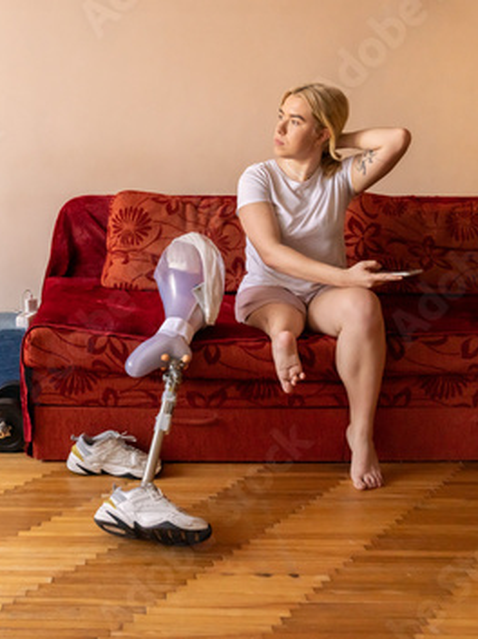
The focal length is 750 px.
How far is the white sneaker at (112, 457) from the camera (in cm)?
232.8
